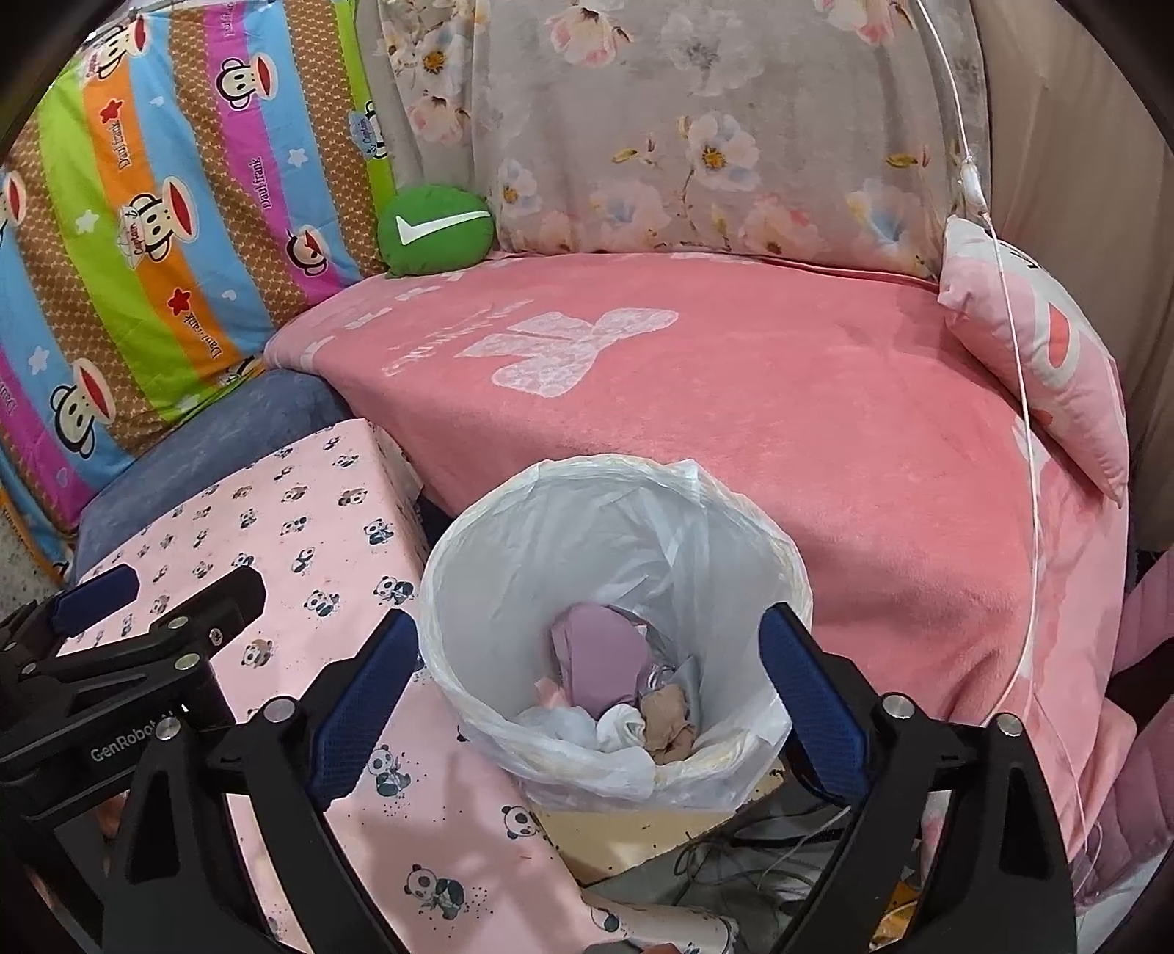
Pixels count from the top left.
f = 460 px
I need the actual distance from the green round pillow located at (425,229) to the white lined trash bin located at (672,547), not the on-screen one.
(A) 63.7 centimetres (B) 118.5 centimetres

B

